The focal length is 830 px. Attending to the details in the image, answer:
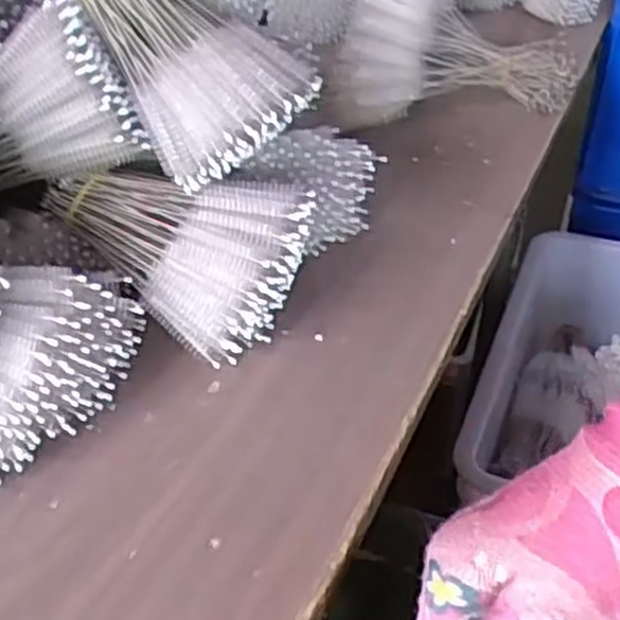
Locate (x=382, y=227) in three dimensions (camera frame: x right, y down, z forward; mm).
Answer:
(49, -56, 567)

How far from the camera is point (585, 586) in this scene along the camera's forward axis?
22.9 centimetres

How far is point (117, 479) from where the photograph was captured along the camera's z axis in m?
0.380

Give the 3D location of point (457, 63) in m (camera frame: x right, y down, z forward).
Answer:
(0.125, -0.210, 0.704)

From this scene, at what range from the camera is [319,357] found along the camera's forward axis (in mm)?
460

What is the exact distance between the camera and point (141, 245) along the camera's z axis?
0.447m

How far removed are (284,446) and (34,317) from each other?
0.130 m

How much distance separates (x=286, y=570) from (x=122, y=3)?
0.970 feet

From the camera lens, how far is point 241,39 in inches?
17.70

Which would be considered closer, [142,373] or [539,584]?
[539,584]

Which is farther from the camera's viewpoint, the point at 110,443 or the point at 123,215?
the point at 123,215

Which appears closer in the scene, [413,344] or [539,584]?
[539,584]

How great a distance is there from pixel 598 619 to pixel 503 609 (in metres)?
0.026

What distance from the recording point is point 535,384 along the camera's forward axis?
877mm

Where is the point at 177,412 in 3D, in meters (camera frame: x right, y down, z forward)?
(-0.067, 0.052, 0.420)

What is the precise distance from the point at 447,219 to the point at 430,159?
100 millimetres

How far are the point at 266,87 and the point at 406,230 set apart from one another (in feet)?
0.568

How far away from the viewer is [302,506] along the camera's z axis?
1.224ft

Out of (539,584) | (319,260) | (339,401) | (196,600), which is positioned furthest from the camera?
(319,260)

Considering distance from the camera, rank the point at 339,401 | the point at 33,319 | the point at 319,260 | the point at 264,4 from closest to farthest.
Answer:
the point at 33,319 < the point at 339,401 < the point at 319,260 < the point at 264,4

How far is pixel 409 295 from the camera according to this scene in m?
0.501

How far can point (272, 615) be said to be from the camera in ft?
1.076

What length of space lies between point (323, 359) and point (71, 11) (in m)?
0.227
